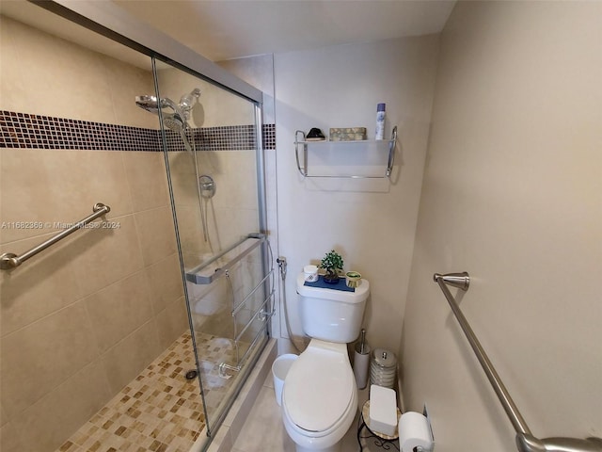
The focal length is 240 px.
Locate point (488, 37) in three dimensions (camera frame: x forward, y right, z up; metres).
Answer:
(0.70, 0.56, 0.56)

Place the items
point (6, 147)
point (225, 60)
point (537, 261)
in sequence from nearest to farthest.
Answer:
point (537, 261)
point (6, 147)
point (225, 60)

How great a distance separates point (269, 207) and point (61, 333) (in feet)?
4.48

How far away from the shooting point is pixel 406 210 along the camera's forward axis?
4.77 ft

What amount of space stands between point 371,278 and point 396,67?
4.15ft

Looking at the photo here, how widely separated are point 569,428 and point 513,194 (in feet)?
1.42

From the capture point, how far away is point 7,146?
105 centimetres

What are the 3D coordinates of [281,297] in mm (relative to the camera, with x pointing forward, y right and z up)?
(1863, -152, -559)

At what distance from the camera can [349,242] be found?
160 cm

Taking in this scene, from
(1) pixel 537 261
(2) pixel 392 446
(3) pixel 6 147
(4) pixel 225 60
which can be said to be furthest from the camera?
(4) pixel 225 60

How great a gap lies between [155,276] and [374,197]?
1.74 meters

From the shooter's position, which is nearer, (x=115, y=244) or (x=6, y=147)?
(x=6, y=147)

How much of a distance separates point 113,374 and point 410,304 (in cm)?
200

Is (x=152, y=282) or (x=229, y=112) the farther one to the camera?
(x=152, y=282)

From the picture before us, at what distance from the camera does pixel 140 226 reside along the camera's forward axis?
1709 mm

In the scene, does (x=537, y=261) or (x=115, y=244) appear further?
(x=115, y=244)

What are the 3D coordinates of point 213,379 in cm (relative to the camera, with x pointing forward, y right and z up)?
(135, -50, -87)

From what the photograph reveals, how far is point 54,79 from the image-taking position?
3.95 feet

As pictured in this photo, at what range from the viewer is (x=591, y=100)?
358 millimetres

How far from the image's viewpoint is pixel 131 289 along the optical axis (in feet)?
5.46

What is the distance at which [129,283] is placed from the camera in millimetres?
1650

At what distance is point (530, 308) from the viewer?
46cm

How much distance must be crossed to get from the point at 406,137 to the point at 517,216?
3.19ft
